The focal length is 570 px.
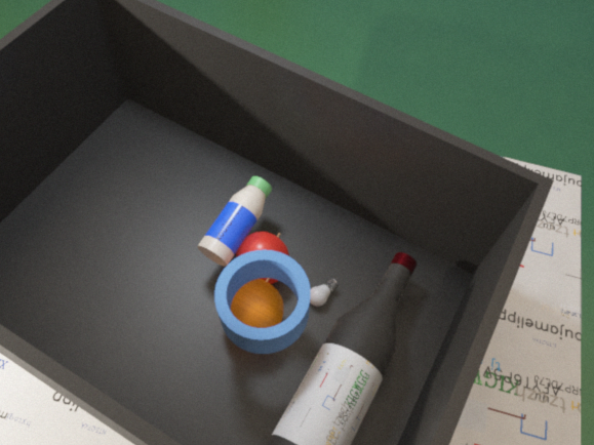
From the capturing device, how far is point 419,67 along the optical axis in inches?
85.41

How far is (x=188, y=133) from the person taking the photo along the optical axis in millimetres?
848

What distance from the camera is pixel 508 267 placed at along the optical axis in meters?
0.516

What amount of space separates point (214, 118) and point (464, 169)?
359 mm

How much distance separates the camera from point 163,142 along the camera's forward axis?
2.751 feet

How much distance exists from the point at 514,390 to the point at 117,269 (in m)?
0.512

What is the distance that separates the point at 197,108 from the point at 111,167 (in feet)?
0.497

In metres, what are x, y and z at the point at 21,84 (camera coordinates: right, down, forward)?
(-0.329, -0.165, 0.673)

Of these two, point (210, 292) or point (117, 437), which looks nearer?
point (117, 437)

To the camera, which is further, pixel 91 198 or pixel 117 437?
pixel 91 198

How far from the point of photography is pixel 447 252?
744 millimetres

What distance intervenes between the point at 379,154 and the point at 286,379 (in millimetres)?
286

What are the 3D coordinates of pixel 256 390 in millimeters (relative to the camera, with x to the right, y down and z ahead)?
(-46, 194, 667)

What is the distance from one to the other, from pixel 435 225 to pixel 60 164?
1.735 ft

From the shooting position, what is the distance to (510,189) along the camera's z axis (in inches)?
23.27

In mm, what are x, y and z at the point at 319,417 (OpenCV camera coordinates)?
(23, 197, 581)

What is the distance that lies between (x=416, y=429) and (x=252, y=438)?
188 millimetres

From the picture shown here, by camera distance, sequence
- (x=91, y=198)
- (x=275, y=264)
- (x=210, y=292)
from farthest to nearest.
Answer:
1. (x=91, y=198)
2. (x=210, y=292)
3. (x=275, y=264)

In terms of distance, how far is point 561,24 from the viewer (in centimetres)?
233.3

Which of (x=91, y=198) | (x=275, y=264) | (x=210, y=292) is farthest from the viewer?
(x=91, y=198)

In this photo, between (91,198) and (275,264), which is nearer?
(275,264)

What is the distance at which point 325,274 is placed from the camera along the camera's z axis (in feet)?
2.439

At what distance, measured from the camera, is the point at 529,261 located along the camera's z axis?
0.768m
